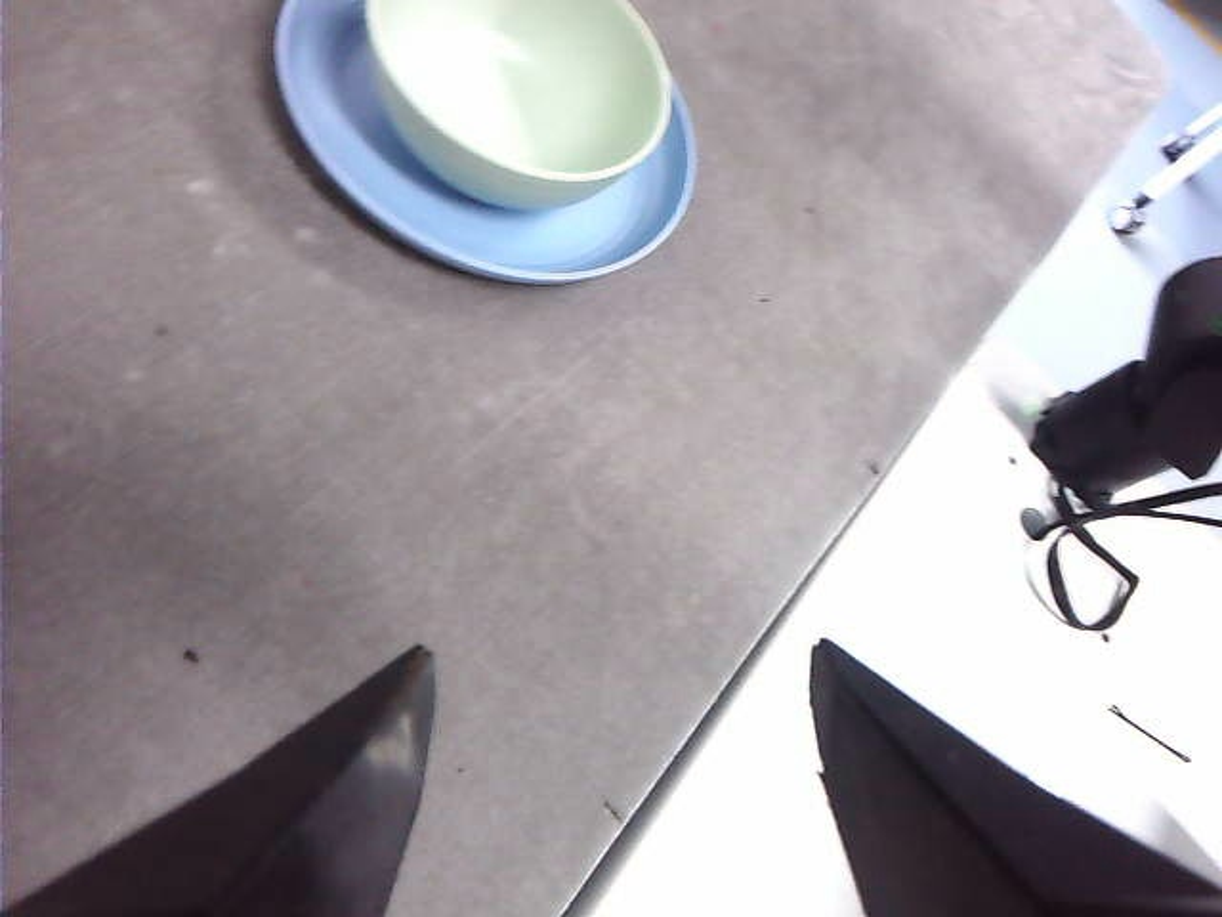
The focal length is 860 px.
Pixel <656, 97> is 5 cm above the tabletop.
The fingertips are 21 cm off the tabletop.
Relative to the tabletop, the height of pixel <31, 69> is 0 cm.
